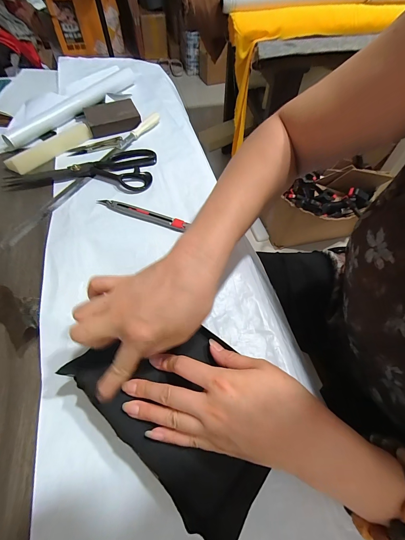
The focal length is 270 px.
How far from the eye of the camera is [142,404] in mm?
251

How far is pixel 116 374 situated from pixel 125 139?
44.0 cm

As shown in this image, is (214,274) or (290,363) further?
(290,363)

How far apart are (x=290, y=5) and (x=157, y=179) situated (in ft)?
2.257

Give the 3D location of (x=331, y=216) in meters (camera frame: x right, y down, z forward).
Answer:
(0.526, -0.218, 1.076)

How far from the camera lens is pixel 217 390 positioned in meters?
0.222

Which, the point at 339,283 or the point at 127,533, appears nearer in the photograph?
the point at 127,533

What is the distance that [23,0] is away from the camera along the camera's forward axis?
1.243m

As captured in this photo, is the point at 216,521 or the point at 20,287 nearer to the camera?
the point at 216,521

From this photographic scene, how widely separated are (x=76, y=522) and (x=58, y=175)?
46.4 centimetres

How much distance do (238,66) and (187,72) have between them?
1.686 metres

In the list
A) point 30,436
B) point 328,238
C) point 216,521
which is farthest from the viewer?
point 328,238

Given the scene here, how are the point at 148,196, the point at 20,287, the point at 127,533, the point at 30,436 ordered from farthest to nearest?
the point at 148,196 > the point at 20,287 > the point at 30,436 > the point at 127,533

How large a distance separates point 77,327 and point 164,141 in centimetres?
41.1

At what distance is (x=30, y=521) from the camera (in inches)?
9.08

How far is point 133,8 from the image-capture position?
80.43 inches

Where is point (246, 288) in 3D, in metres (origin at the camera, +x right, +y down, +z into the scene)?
(0.059, 0.025, 0.351)

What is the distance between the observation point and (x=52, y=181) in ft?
1.503

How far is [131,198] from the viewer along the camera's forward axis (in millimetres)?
437

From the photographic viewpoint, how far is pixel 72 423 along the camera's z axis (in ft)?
0.890

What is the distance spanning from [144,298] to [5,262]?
0.841 ft

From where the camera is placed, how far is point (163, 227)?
1.334ft

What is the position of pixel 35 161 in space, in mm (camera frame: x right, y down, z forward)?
(-294, -190, 481)
